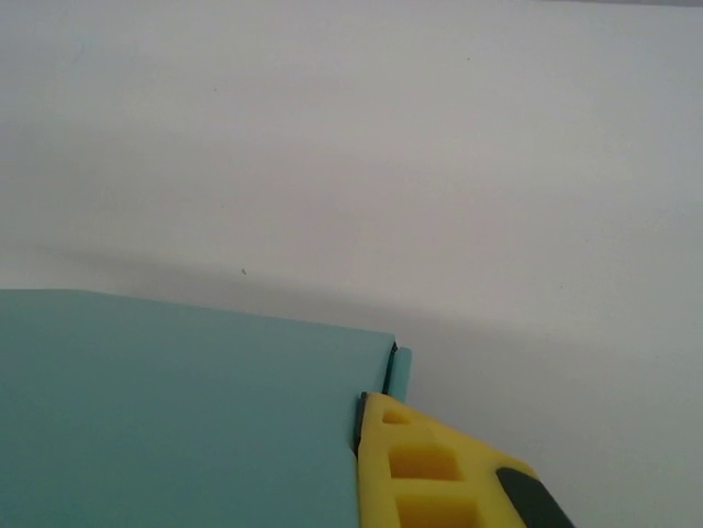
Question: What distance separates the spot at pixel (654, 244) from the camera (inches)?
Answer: 8.6 in

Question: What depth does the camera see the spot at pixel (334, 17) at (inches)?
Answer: 15.4 in

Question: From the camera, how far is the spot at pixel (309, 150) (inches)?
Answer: 11.1 in

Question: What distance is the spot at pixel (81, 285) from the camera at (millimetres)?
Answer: 229 mm

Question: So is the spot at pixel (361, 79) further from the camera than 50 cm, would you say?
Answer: no

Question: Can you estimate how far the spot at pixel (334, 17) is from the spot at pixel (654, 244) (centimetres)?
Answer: 32.5 cm

